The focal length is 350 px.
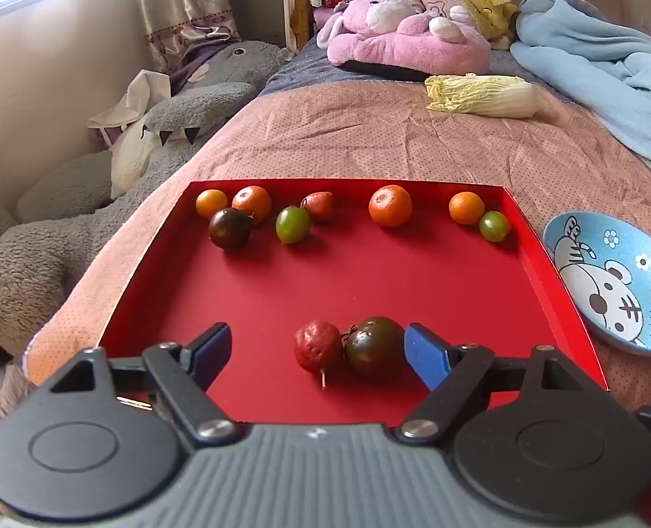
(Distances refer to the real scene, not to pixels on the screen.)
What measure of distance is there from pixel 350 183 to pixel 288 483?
31.3cm

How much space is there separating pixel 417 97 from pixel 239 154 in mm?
352

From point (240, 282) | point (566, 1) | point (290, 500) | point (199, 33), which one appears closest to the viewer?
point (290, 500)

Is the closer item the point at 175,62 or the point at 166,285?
the point at 166,285

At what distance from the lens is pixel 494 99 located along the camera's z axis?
1.636 ft

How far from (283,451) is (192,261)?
27.1 cm

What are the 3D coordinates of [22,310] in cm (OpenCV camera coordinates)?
(-53.8, 9.4, 44.3)

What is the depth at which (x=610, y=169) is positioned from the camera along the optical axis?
419mm

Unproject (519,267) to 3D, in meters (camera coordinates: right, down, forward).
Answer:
(0.179, 0.006, 0.287)

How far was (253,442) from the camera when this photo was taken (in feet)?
0.182

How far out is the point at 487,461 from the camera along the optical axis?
47mm

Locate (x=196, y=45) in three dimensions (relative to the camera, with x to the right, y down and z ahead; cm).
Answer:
(-54.2, -91.5, 118.3)

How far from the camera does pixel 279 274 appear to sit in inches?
11.40

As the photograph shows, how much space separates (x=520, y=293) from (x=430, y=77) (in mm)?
463

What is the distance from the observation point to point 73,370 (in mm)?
77

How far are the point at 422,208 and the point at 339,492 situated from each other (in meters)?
0.330

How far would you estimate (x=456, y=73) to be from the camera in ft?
1.897

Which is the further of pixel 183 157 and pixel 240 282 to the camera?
pixel 183 157

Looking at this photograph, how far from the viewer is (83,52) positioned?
894mm

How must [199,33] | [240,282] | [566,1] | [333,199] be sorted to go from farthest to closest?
[199,33] > [566,1] > [333,199] > [240,282]

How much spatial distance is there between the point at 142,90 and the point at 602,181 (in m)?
1.306

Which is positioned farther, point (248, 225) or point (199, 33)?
point (199, 33)

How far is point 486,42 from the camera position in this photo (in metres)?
0.590
